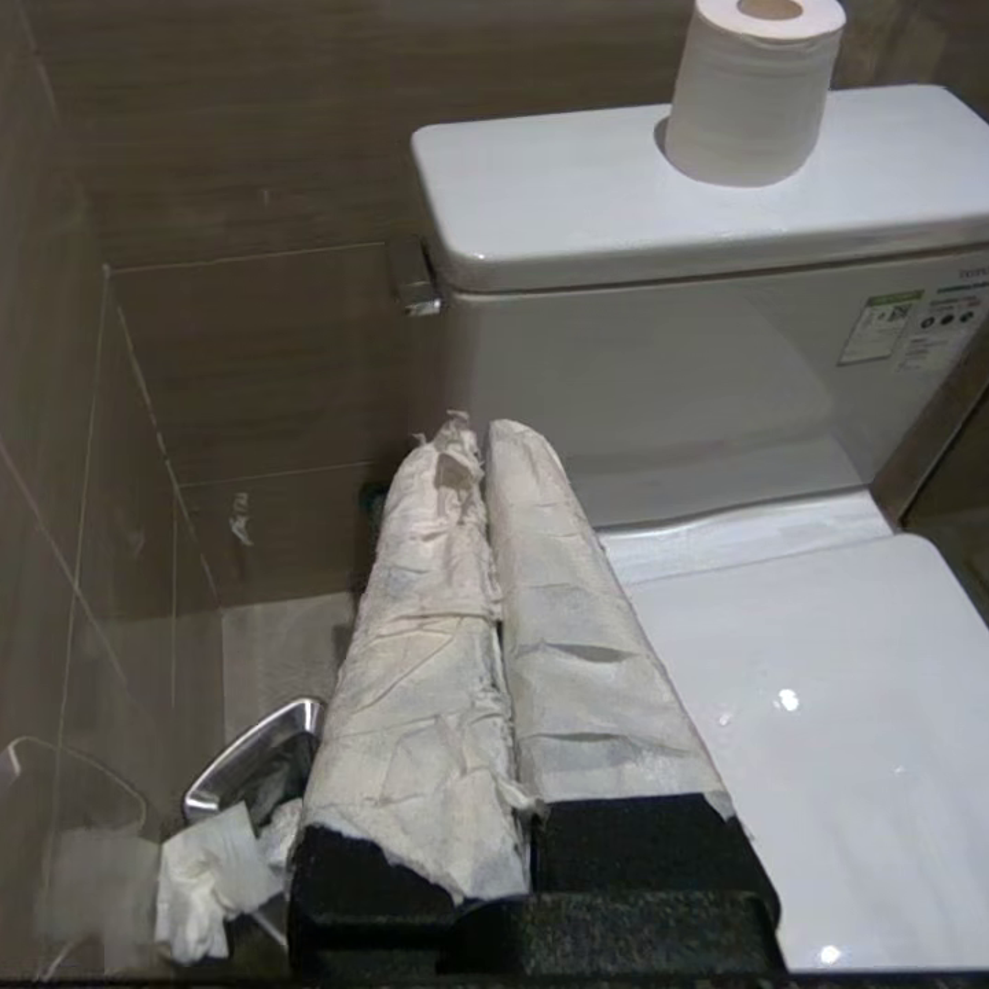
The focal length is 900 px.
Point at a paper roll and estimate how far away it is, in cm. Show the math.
Position in the image: (753, 88)
Opposite edges: (679, 68), (823, 104)
Size in pixels = √((823 − 679)² + (104 − 68)²) = 148 px
True size ≈ 9.2 cm
Depth = focal length × true size ÷ size in pixels = 900 × 9.2 ÷ 148 = 55.9 cm
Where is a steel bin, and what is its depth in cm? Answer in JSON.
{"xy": [252, 754], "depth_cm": 83.3}
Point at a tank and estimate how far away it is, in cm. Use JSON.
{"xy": [732, 331], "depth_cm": 62.2}
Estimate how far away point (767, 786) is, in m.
0.635
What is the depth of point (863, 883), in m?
0.591
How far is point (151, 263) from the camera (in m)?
0.811
